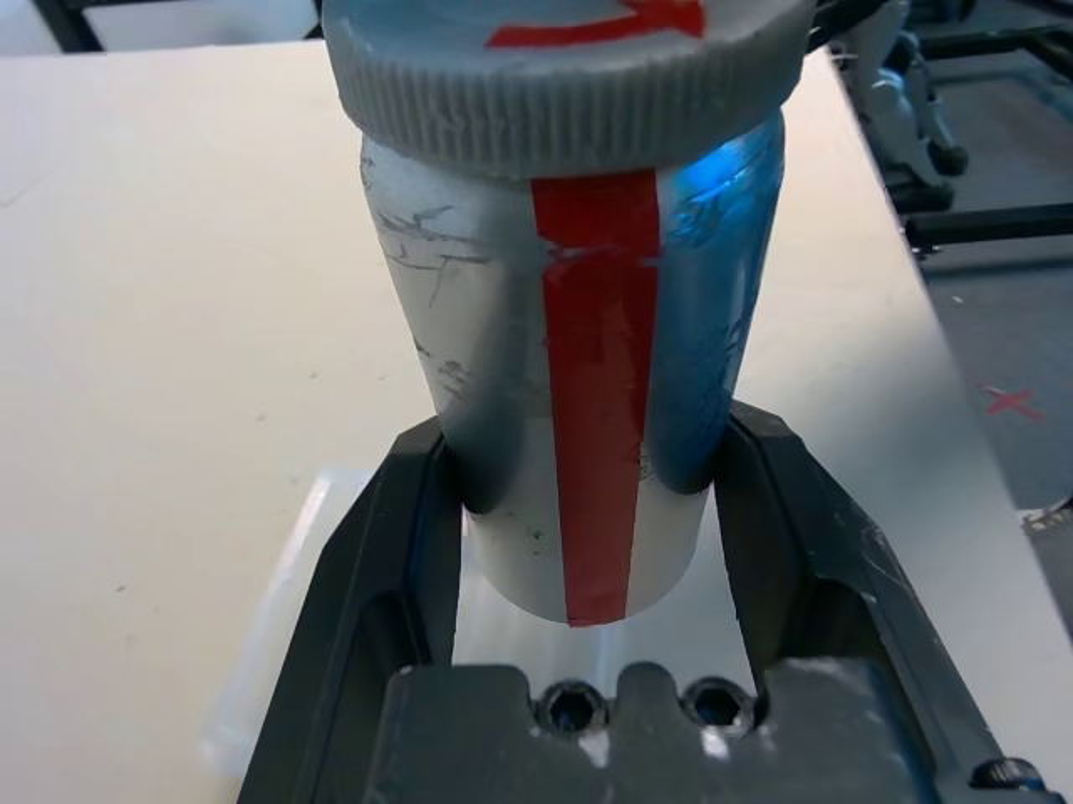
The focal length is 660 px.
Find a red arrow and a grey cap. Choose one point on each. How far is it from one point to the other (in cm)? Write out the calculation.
Red arrow: pixel (560, 37), depth: about 6.4 cm
Grey cap: pixel (497, 87), depth: about 6.4 cm
Difference across the image: about 0.8 cm
Depth difference = 6.4 - 6.4 = 0.0 cm
Total distance = sqrt(difference across the image^2 + depth difference^2) = sqrt(0.8^2 + 0.0^2) = 0.8 cm
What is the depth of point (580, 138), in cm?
6.8
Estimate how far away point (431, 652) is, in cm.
9.9
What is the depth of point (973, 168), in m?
1.543
